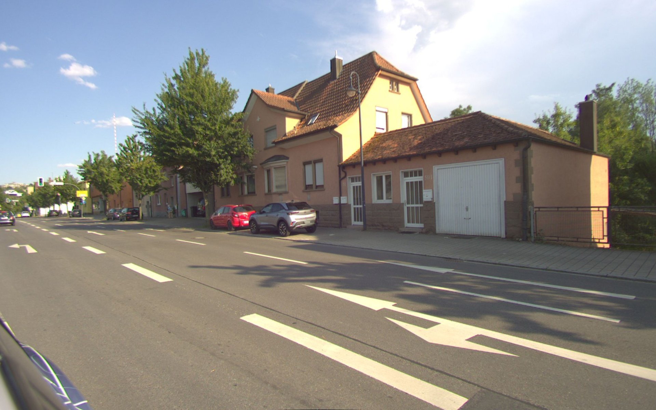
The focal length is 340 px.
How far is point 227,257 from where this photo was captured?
988cm

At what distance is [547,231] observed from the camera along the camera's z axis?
11.4 metres

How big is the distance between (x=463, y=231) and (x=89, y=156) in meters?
48.2

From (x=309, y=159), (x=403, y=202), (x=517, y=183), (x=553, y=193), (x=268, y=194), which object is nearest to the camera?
(x=517, y=183)

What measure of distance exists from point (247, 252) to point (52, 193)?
8458 centimetres

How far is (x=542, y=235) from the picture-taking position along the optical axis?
425 inches

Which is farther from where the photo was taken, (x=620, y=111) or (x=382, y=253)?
(x=620, y=111)

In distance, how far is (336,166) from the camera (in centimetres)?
1726

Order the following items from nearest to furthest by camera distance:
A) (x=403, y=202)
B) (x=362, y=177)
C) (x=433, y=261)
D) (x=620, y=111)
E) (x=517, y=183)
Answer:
1. (x=433, y=261)
2. (x=517, y=183)
3. (x=403, y=202)
4. (x=362, y=177)
5. (x=620, y=111)

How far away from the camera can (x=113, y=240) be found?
16316mm

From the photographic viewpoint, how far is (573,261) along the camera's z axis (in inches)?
299

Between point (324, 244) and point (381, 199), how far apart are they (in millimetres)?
4845

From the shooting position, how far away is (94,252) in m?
11.7

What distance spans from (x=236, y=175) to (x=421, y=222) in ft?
52.6

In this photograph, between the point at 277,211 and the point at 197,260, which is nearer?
the point at 197,260

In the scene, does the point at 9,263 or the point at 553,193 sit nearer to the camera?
the point at 9,263

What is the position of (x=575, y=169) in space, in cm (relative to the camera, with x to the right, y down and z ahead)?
(1020, -136, 1373)

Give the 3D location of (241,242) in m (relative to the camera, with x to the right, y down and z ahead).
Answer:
(-3.30, 1.52, 13.73)

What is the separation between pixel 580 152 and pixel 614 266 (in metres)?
9.30

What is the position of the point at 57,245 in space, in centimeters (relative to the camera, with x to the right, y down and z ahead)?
(-1144, 175, 1468)

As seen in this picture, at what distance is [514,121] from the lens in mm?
16279

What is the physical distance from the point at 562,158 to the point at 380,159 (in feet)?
21.9

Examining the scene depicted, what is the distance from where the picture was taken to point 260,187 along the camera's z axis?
23.1m
